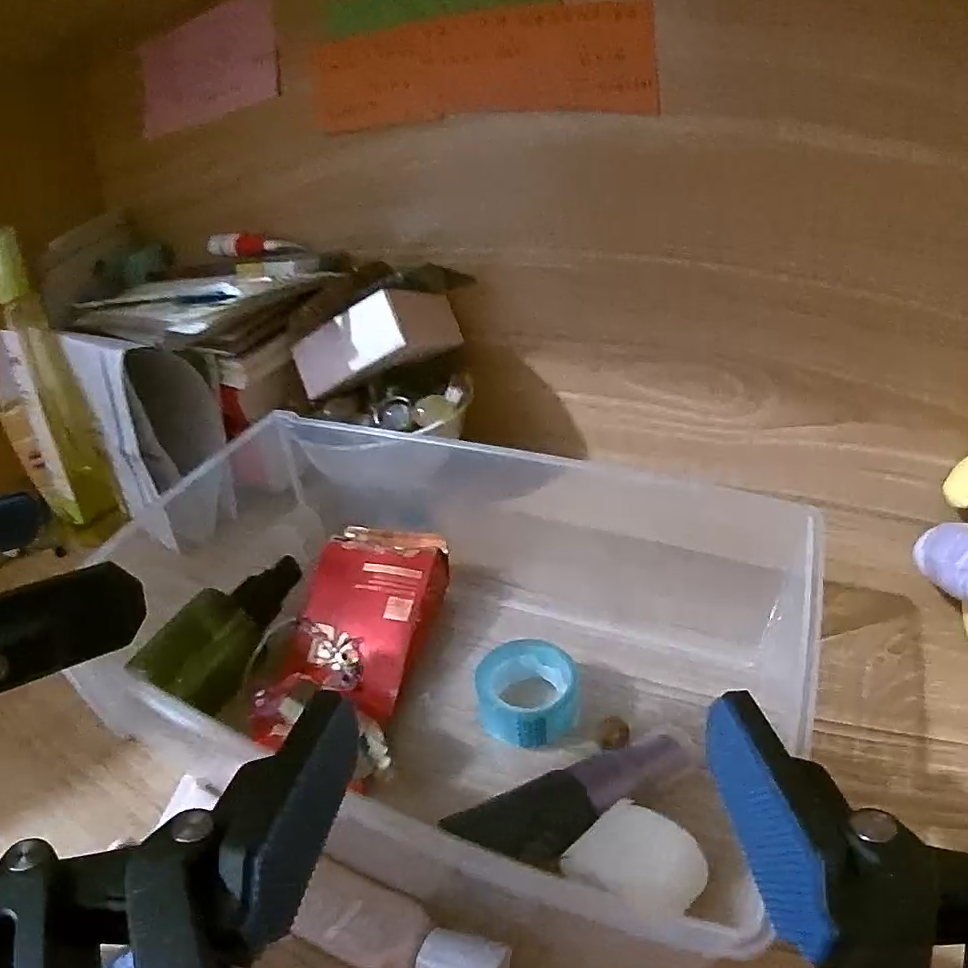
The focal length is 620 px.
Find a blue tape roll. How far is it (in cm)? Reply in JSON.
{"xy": [530, 658], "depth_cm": 23.3}
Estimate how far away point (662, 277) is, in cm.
29.9
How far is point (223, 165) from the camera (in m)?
0.338
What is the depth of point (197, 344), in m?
0.278
